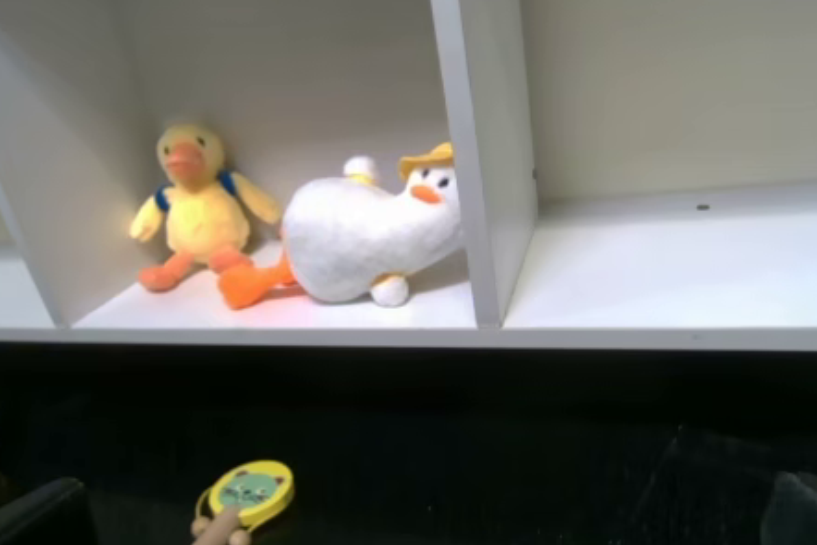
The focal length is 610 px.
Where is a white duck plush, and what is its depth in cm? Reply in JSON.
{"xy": [368, 233], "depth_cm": 34.7}
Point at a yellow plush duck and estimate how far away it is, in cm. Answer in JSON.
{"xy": [207, 230], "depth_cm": 47.1}
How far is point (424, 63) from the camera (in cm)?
43.3
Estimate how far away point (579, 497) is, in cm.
31.6
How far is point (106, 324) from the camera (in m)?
0.42
